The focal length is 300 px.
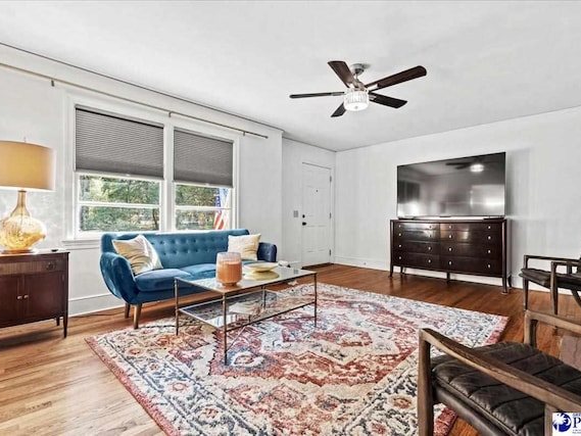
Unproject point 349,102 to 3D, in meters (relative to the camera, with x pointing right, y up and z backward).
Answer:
(0.55, 1.08, -2.81)

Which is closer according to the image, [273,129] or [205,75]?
[205,75]

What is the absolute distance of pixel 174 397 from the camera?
5.58ft

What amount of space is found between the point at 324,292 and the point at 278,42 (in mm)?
2923

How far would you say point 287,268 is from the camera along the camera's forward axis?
3.14m

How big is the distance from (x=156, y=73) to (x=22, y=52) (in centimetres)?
116

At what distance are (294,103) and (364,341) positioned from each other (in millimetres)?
3023

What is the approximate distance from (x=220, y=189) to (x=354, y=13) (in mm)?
3006

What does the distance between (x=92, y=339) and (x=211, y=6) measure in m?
2.78

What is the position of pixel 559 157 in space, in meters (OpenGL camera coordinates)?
(3.76, 0.84, -4.17)

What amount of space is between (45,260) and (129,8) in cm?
212

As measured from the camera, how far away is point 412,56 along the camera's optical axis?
281 cm

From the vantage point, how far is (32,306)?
8.22 ft

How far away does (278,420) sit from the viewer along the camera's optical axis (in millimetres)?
1515

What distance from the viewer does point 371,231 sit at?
6.17 meters

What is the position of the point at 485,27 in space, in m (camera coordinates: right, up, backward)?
(1.55, 1.51, -2.37)

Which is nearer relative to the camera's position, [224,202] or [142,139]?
[142,139]

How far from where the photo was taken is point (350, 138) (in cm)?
567

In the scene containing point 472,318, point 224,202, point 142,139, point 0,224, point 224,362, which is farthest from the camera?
point 224,202

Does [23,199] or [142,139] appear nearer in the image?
[23,199]

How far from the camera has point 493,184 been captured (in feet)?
14.3

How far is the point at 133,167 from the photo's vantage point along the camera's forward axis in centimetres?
362

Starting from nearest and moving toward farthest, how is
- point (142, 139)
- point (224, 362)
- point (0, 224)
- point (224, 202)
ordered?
point (224, 362) → point (0, 224) → point (142, 139) → point (224, 202)
